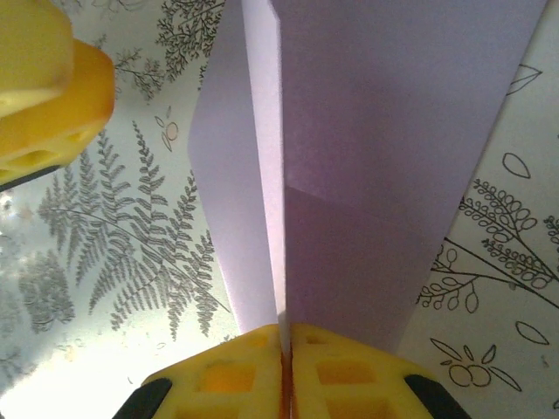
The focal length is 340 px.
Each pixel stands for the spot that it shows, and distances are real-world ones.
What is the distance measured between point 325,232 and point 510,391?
0.186 ft

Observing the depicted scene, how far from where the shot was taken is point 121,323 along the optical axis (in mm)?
161

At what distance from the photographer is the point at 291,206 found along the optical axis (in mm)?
102

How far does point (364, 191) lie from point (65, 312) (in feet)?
0.62

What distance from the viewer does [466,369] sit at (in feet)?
0.27

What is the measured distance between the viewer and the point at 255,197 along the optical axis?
116 millimetres

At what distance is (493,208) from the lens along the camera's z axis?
0.08 metres

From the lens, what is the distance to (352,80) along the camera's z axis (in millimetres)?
97

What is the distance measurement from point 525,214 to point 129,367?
16.7cm

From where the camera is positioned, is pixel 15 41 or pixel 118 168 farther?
pixel 118 168

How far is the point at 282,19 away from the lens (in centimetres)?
10.8

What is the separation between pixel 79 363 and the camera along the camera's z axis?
0.18 m

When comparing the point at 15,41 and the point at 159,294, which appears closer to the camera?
the point at 15,41

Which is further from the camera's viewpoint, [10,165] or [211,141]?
[211,141]

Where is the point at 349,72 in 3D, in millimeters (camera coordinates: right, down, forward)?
(19, -39, 97)

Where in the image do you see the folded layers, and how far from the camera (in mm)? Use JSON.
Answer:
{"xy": [376, 157], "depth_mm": 93}

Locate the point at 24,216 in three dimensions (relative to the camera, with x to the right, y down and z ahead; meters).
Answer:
(-0.172, 0.005, 0.225)

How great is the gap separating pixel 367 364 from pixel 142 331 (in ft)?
0.39
